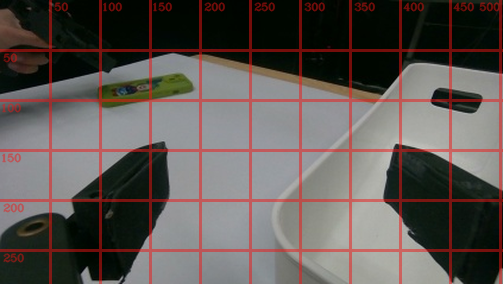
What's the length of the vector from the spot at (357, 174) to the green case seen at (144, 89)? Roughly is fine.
Approximately 367mm.
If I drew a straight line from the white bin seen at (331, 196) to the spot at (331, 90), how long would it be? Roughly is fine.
Approximately 369mm.
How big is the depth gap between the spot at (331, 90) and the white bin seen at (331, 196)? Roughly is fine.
Approximately 330mm.
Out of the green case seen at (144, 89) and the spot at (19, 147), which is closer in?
The spot at (19, 147).
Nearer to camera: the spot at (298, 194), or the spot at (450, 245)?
The spot at (450, 245).
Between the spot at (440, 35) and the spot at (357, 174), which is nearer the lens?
The spot at (357, 174).
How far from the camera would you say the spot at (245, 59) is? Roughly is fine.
Approximately 1619mm.
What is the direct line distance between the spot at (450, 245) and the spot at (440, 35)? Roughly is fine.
Approximately 1908mm.
